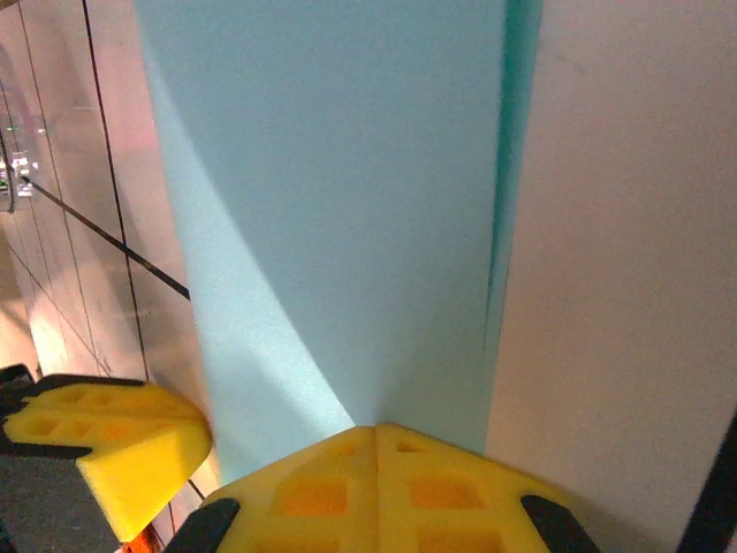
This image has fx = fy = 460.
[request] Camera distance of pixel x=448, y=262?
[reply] 65 mm.
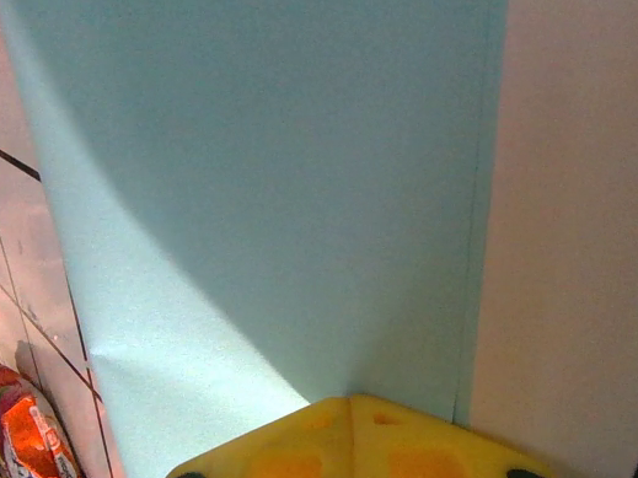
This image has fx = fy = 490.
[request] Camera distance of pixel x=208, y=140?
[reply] 97 mm.
